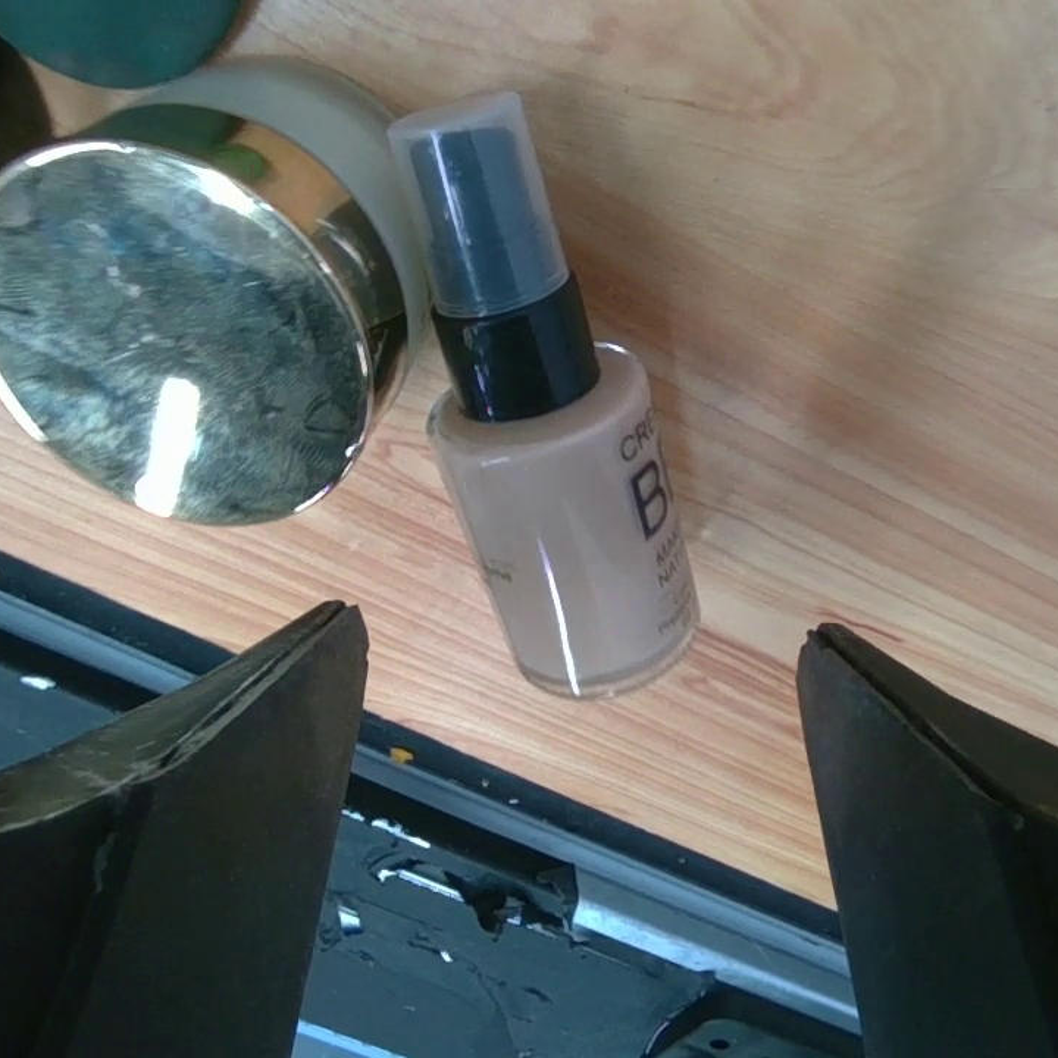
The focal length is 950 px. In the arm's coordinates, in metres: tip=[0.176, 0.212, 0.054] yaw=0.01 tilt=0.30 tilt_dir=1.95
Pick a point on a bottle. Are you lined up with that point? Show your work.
Bottle: at (545, 435)
Going straight down, the gripper lands at: (579, 632)
Offset right in the picture ≈ -0.005 m
Offset up in the picture ≈ 0.034 m
Picture right, in the arm's axes = (cos(yaw), sin(yaw)) = (cos(0.01), sin(0.01)) = (1.000, 0.010)
Picture up, in the arm's axes = (-sin(yaw), cos(yaw)) = (-0.010, 1.000)
Move = offset right · picture right + offset up · picture up = -0.005 · (1.000, 0.010) + 0.034 · (-0.010, 1.000) = (-0.005, 0.034) m
Goal = tip + move = (0.176, 0.212) + (-0.005, 0.034) = (0.171, 0.246) m
Distance to move = √((-0.005)² + 0.034²) = 0.034 m
Lined up (within 0.02 m)? 0.034 ≥ 0.02, so no
